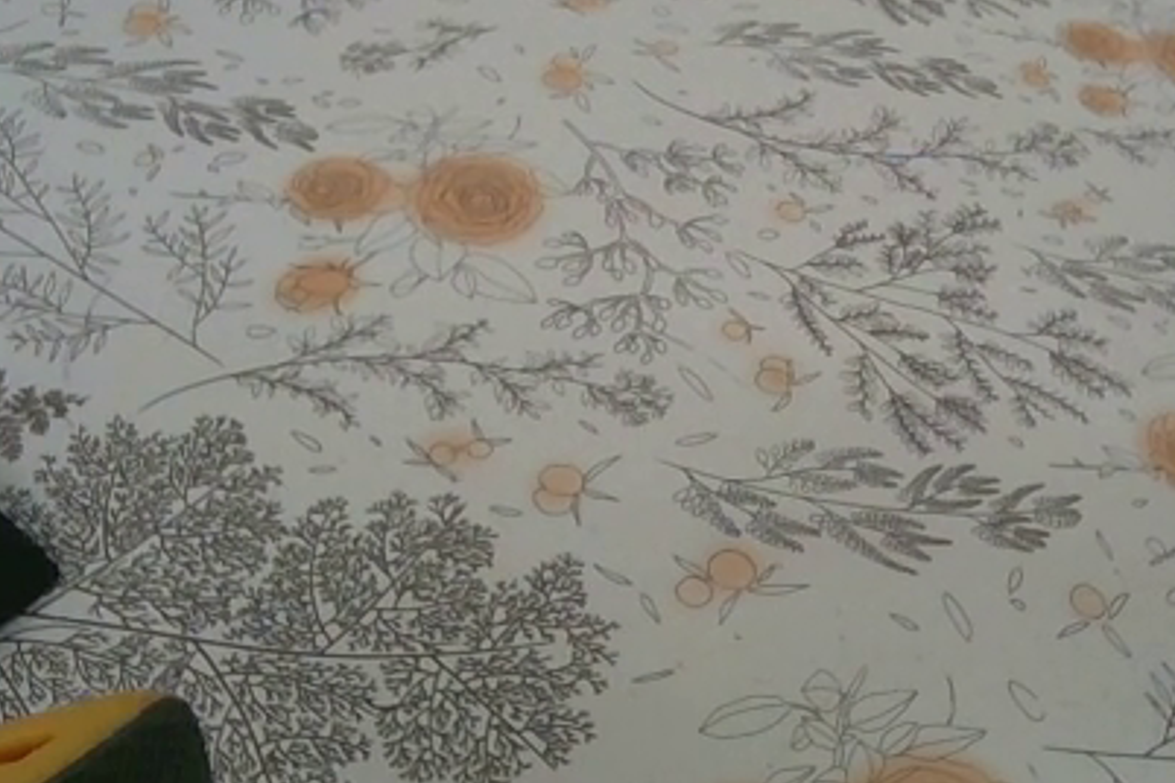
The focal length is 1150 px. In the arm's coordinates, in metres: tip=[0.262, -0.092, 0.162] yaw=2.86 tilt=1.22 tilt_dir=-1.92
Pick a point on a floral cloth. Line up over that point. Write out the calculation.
Floral cloth: pixel (624, 322)
Going straight down, the gripper lands: below the image
Error right in the image ≈ -0.010 m
Error up in the image ≈ 0.187 m
Image right, in the arm's axes = (cos(yaw), sin(yaw)) = (cos(2.86), sin(2.86)) = (-0.961, 0.278)
Image up, in the arm's axes = (-sin(yaw), cos(yaw)) = (-0.278, -0.961)
Move = error right * image right + error up * image up = -0.010 * (-0.961, 0.278) + 0.187 * (-0.278, -0.961) = (-0.042, -0.182) m
Target = tip + move = (0.262, -0.092) + (-0.042, -0.182) = (0.220, -0.274) m
Length of the move = sqrt((-0.042)^2 + (-0.182)^2) = 0.187 m
Lined up to begin with (within 0.02 m)? 0.187 >= 0.02, so no
